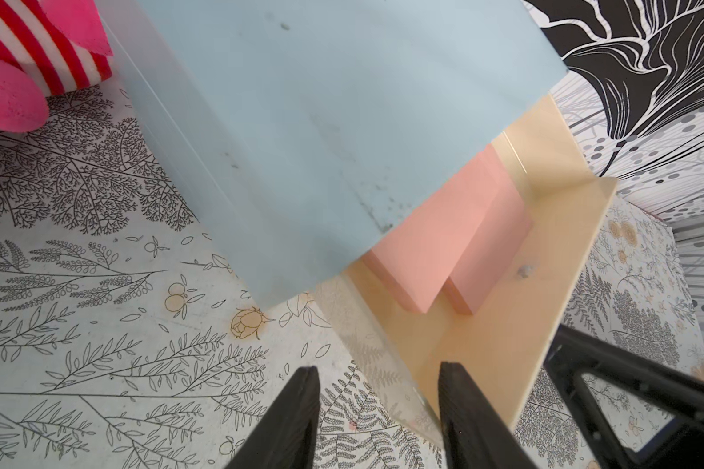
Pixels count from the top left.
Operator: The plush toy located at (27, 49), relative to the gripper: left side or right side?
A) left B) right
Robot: A)
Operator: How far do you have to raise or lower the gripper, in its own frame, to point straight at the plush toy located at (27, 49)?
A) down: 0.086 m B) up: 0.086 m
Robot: B)
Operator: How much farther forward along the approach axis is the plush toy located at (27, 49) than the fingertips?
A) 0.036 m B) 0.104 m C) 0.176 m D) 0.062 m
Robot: B)
